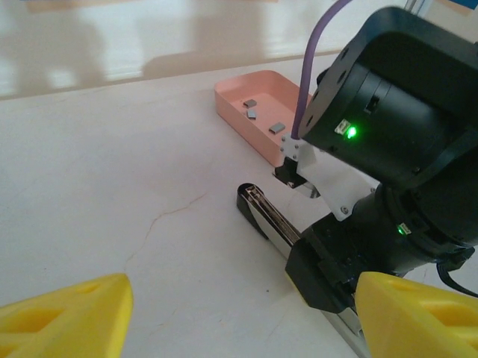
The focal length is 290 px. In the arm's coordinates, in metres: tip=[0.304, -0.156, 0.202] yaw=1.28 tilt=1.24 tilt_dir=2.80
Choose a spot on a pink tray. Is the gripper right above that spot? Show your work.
Pink tray: pixel (239, 112)
Going straight down, the gripper lands: below the image
Error right in the image ≈ 0.014 m
Error up in the image ≈ 0.317 m
Image right, in the arm's axes = (cos(yaw), sin(yaw)) = (cos(1.28), sin(1.28)) = (0.287, 0.958)
Image up, in the arm's axes = (-sin(yaw), cos(yaw)) = (-0.958, 0.287)
Move = error right · image right + error up · image up = 0.014 · (0.287, 0.958) + 0.317 · (-0.958, 0.287) = (-0.300, 0.104) m
Target = tip + move = (0.304, -0.156) + (-0.300, 0.104) = (0.004, -0.052) m
Length of the move = √((-0.300)² + 0.104²) = 0.318 m
Lined up (within 0.02 m)? 0.318 ≥ 0.02, so no
